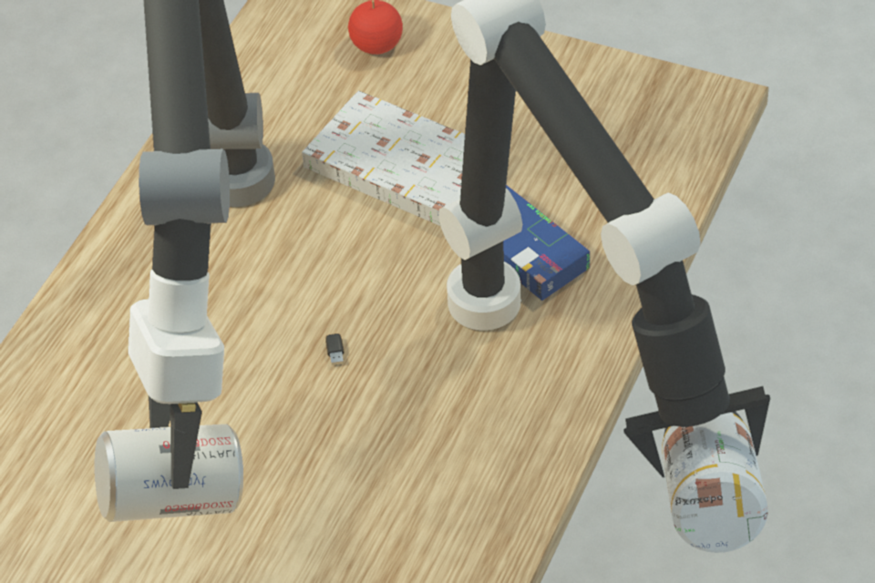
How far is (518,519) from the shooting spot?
2.04 metres

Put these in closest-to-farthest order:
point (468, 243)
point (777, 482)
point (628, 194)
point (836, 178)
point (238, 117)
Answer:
1. point (628, 194)
2. point (468, 243)
3. point (238, 117)
4. point (777, 482)
5. point (836, 178)

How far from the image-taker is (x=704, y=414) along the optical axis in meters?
1.85

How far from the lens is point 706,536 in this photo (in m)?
1.86

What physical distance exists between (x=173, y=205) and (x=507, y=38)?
339mm

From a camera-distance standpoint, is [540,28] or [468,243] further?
[468,243]

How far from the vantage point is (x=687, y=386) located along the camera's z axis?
1835 millimetres

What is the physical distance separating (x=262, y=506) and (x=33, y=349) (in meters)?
0.31

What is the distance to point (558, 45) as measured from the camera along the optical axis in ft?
8.10

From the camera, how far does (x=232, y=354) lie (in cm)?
219.1

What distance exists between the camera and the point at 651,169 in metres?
2.33

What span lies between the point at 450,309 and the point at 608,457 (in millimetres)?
1080

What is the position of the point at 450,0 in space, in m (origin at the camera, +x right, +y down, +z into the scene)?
(0.023, -0.516, 3.913)

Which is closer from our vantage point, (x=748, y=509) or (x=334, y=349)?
(x=748, y=509)

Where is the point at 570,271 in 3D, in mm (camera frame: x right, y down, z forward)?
(133, -20, 2221)

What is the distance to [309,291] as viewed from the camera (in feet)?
7.35

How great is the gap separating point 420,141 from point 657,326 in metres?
0.58

